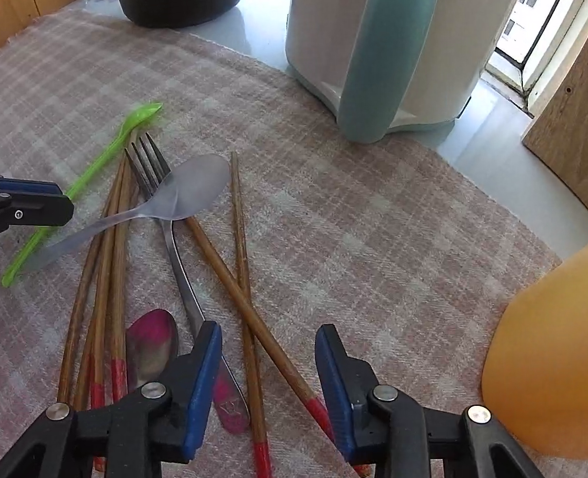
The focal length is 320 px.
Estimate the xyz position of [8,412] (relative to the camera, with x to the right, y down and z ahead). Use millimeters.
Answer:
(-167, 105, 114)

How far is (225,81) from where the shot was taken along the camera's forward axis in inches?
9.55

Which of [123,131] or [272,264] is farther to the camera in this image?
[123,131]

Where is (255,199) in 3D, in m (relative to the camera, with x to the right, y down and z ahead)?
(-0.023, -0.024, 0.195)

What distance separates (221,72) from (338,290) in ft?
0.672

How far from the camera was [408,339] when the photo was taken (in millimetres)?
167

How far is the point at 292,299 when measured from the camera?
0.171 metres

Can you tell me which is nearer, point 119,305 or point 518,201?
point 119,305

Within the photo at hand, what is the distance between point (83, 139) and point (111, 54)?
0.129 meters

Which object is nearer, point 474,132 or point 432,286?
point 432,286

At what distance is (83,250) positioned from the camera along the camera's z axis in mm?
167

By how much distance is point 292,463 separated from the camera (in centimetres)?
13.3

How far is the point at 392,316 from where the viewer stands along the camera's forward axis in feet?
0.567

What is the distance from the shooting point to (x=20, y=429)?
112 mm

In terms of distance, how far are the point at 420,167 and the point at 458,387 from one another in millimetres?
151

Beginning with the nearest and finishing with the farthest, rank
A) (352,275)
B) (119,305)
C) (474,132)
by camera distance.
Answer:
(119,305)
(352,275)
(474,132)

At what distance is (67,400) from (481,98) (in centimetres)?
44.3

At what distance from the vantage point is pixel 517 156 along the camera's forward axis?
0.849 ft

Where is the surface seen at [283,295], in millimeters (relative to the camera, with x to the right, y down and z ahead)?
(-5, 30, 171)

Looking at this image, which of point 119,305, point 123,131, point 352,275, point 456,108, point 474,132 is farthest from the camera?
point 474,132

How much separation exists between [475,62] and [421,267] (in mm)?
151

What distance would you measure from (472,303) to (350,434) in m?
0.154

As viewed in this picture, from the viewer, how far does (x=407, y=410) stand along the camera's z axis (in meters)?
0.068
